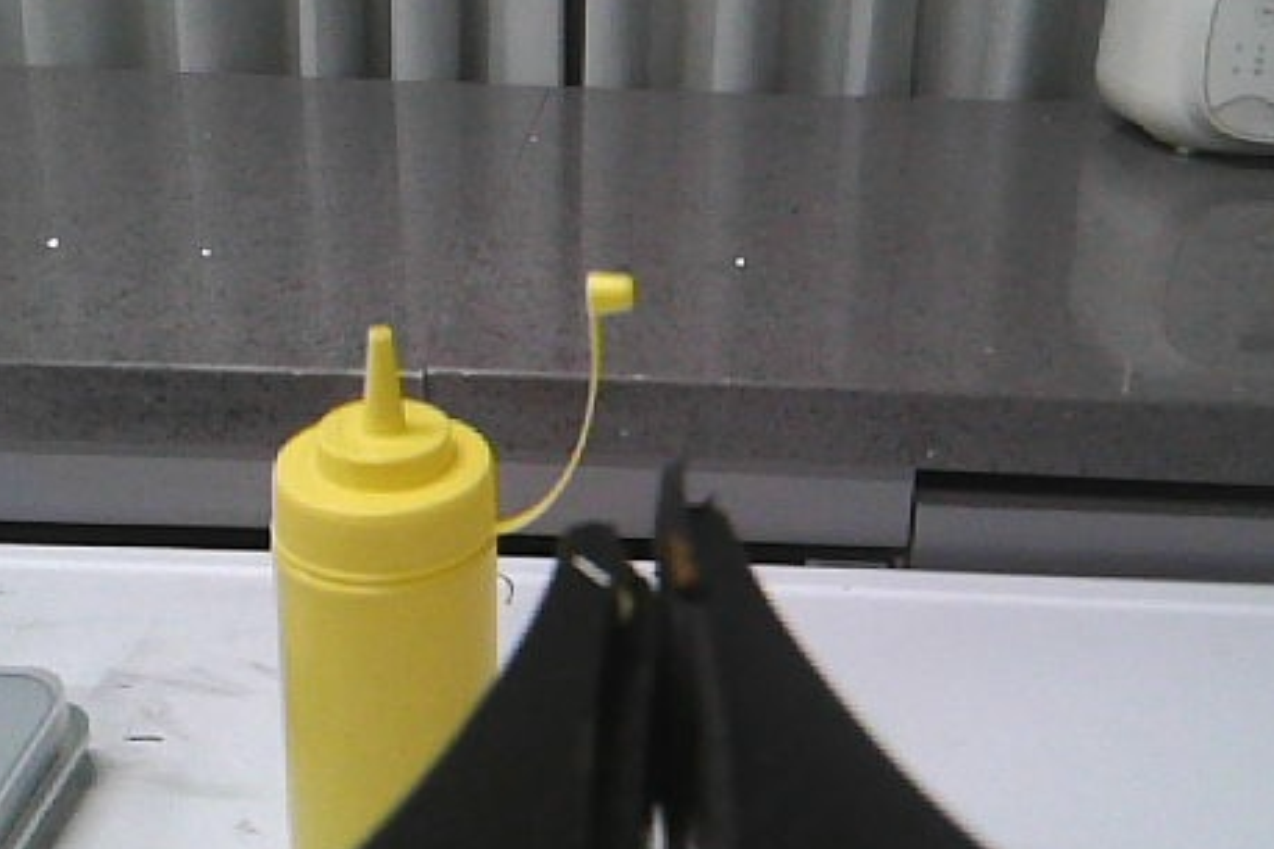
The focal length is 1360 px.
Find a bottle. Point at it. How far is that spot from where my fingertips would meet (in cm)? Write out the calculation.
Where the fingertips would meet: pixel (660, 623), depth ≈ 11.7 cm
Bottle: pixel (389, 481), depth ≈ 36.6 cm
Ahead = object depth - fingertip depth = 36.6 - 11.7 = 24.9 cm
Right of the fingertips ≈ -6.6 cm
Down from the fingertips ≈ 3.0 cm
Straight-line distance = √(ahead² + right² + down²) = √(24.9² + (-6.6)² + 3.0²) = 25.9 cm
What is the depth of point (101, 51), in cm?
122.7
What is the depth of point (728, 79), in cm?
119.2
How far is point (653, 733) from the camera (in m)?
0.09
